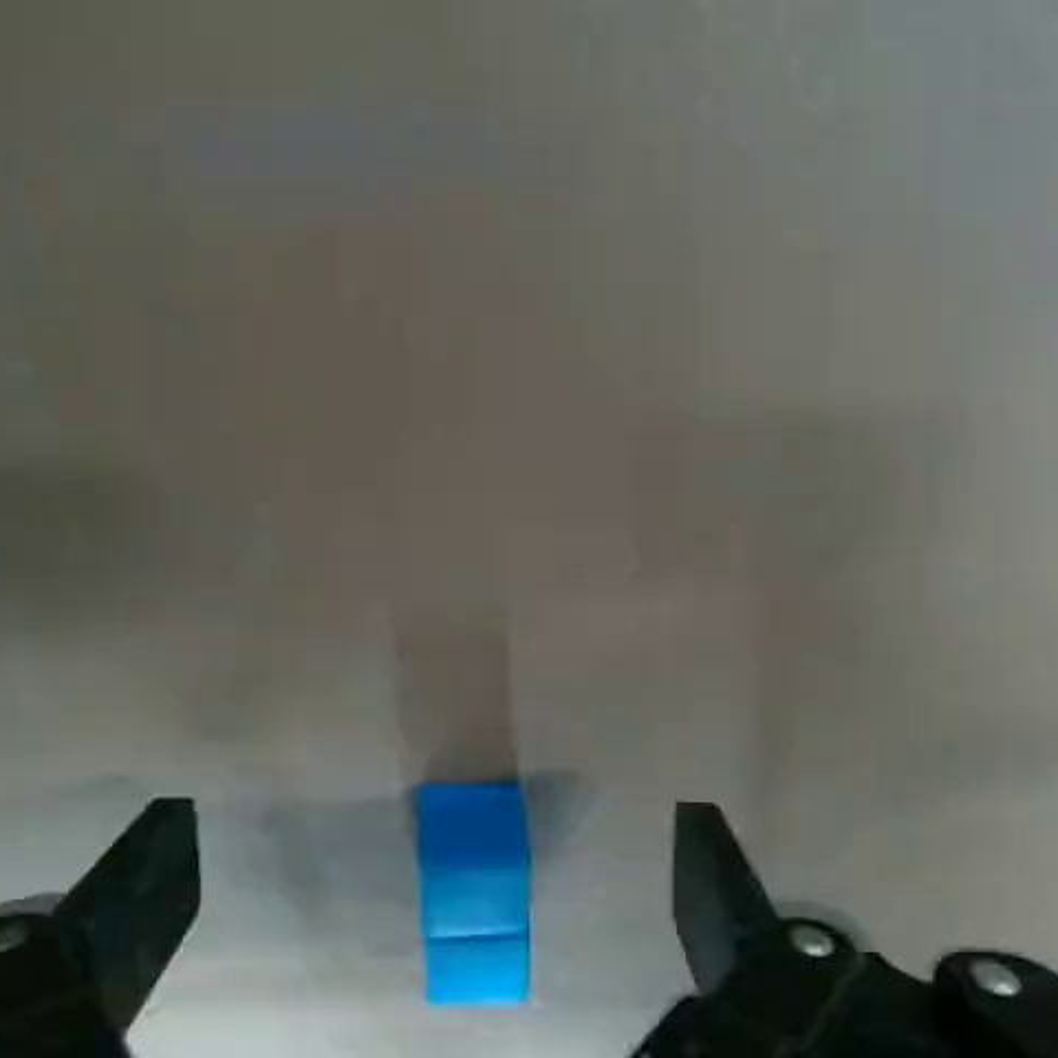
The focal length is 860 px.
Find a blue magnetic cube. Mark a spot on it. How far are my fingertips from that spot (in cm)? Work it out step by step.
Where the fingertips would meet: at (441, 818), depth ~ 15.6 cm
Blue magnetic cube: at (474, 849), depth ~ 15.2 cm
Forward = object depth - fingertip depth = 15.2 - 15.6 = -0.4 cm
Right of the fingertips ~ 0.6 cm
Down from the fingertips ~ 0.4 cm
Distance = sqrt(forward**2 + right**2 + down**2) = sqrt((-0.4)**2 + 0.6**2 + 0.4**2) = 0.8 cm
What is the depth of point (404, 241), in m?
0.12
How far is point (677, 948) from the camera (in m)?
0.18
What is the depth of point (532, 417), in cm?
13.1
